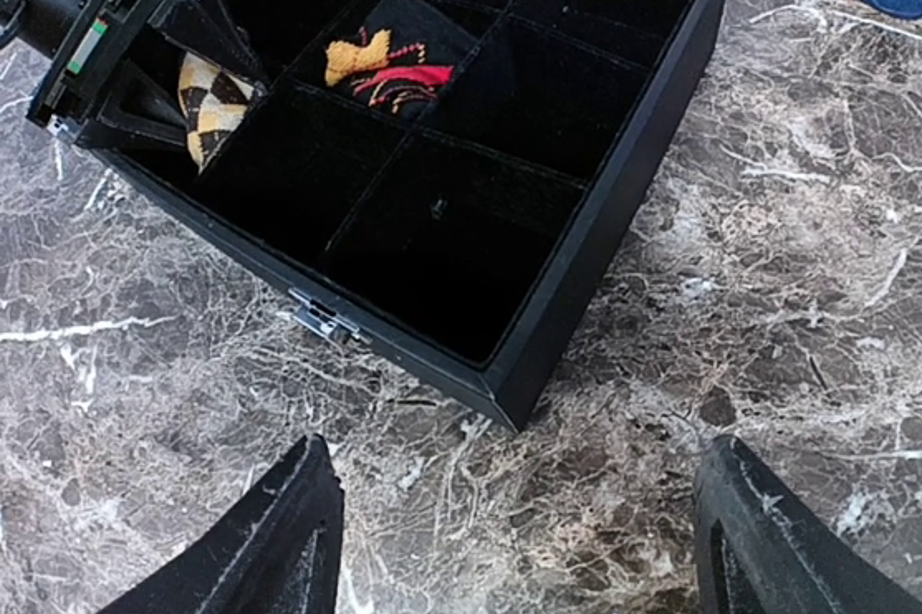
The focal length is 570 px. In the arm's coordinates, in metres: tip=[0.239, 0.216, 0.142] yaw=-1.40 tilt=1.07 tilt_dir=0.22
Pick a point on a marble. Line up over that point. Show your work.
Marble: at (830, 292)
Where the gripper would land: (548, 546)
Gap right in the picture ≈ 0.137 m
Gap up in the picture ≈ 0.098 m
Picture right, in the arm's axes = (cos(yaw), sin(yaw)) = (cos(-1.40), sin(-1.40)) = (0.170, -0.985)
Picture up, in the arm's axes = (-sin(yaw), cos(yaw)) = (0.985, 0.170)
Move = gap right · picture right + gap up · picture up = 0.137 · (0.170, -0.985) + 0.098 · (0.985, 0.170) = (0.120, -0.118) m
New position = tip + move = (0.239, 0.216) + (0.120, -0.118) = (0.359, 0.098) m
Length of the move = √(0.120² + (-0.118)²) = 0.168 m
Lined up before moving (within 0.02 m)? 0.168 ≥ 0.02, so no
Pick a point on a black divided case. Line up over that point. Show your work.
Black divided case: at (447, 239)
Where the gripper would land: (548, 546)
Gap right in the picture ≈ -0.042 m
Gap up in the picture ≈ 0.135 m
Picture right, in the arm's axes = (cos(yaw), sin(yaw)) = (cos(-1.40), sin(-1.40)) = (0.170, -0.985)
Picture up, in the arm's axes = (-sin(yaw), cos(yaw)) = (0.985, 0.170)
Move = gap right · picture right + gap up · picture up = -0.042 · (0.170, -0.985) + 0.135 · (0.985, 0.170) = (0.126, 0.064) m
New position = tip + move = (0.239, 0.216) + (0.126, 0.064) = (0.365, 0.280) m
Length of the move = √(0.126² + 0.064²) = 0.141 m
Lined up before moving (within 0.02 m)? 0.141 ≥ 0.02, so no
